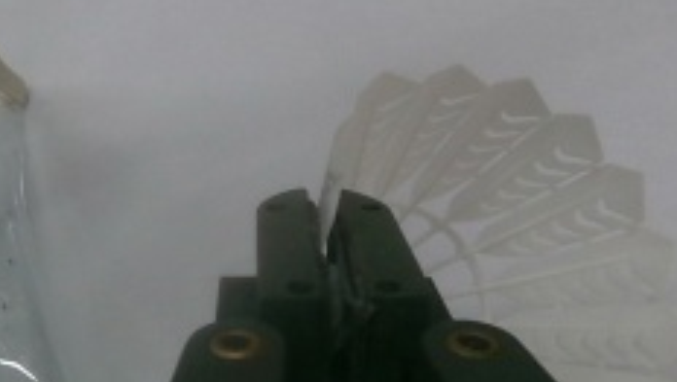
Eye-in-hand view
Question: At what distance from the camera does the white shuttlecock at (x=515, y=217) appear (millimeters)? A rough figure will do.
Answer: approx. 175 mm

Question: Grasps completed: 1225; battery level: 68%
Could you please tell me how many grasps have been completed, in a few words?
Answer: 1225 grasps completed

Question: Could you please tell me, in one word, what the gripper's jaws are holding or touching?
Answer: Shuttlecock

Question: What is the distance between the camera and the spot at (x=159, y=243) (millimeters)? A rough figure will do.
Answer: approx. 183 mm

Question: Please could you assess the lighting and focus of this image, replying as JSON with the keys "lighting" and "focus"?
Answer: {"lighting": "dim and greyish", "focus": "slightly blurry"}

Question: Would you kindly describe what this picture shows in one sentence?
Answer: A dark gripper with two jaws is at the edge of a pale, feathered shuttlecock on a plain whitish surface, with part of a clear object at the left edge.

